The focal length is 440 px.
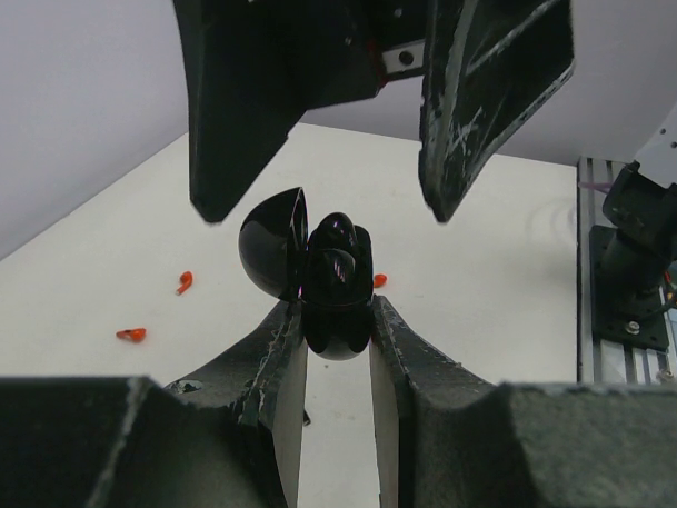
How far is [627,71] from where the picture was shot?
2.132 feet

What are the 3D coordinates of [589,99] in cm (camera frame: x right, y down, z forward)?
(40.2, -24.7, 69.0)

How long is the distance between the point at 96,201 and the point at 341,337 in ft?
2.215

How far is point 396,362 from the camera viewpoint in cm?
8.8

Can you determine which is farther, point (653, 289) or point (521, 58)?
point (653, 289)

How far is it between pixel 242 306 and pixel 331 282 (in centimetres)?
40.1

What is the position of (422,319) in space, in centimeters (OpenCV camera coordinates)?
(9.3, 7.2, 48.0)

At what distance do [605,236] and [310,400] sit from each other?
1.444ft

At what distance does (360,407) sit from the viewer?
0.403m

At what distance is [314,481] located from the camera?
1.160 ft

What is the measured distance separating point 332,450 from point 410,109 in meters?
0.627

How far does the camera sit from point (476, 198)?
653 millimetres

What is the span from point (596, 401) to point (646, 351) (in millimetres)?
514

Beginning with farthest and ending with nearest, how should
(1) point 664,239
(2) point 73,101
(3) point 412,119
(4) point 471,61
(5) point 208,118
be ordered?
(3) point 412,119 > (2) point 73,101 > (1) point 664,239 > (5) point 208,118 > (4) point 471,61

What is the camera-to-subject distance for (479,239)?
22.86 inches

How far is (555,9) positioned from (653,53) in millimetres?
675

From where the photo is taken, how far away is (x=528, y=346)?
17.71 inches

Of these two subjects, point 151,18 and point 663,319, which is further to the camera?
point 151,18

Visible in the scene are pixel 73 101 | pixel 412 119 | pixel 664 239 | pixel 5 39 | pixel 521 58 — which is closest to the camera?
pixel 521 58

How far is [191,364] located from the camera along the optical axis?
1.455 ft

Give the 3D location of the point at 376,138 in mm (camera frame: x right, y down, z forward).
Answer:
(70, -214, 808)

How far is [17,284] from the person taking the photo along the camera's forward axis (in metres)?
0.537
